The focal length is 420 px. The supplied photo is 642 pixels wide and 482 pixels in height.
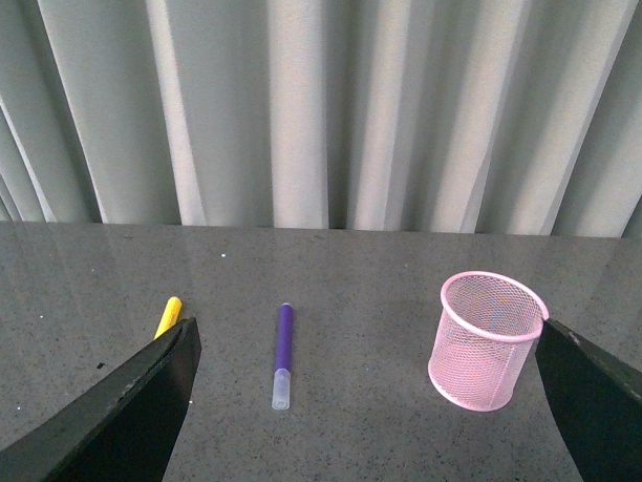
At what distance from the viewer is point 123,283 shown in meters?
0.53

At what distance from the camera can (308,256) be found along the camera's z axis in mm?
590

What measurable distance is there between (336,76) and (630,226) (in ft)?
1.79

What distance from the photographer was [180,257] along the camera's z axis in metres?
0.58

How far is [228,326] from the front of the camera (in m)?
0.46

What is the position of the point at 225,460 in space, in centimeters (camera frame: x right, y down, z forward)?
(-7.7, 17.5, 33.0)

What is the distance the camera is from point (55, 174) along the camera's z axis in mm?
612

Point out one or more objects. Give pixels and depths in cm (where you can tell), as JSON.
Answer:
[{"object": "yellow pen", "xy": [168, 316]}, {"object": "pink cup", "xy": [489, 340], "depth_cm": 31.7}, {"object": "purple pen", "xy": [283, 342], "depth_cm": 43.1}]

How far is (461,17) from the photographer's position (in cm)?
53.4

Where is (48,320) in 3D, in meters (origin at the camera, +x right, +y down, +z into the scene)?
(-0.303, 0.089, 0.465)

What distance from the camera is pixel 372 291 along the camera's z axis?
525 millimetres

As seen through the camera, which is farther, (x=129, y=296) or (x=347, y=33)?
(x=347, y=33)

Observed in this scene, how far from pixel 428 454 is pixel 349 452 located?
0.07 metres

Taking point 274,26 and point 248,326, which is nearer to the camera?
point 248,326

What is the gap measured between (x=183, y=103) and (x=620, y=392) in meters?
0.56

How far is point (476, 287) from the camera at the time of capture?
15.17 inches

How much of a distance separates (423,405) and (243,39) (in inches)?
19.16

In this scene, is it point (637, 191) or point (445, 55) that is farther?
point (637, 191)
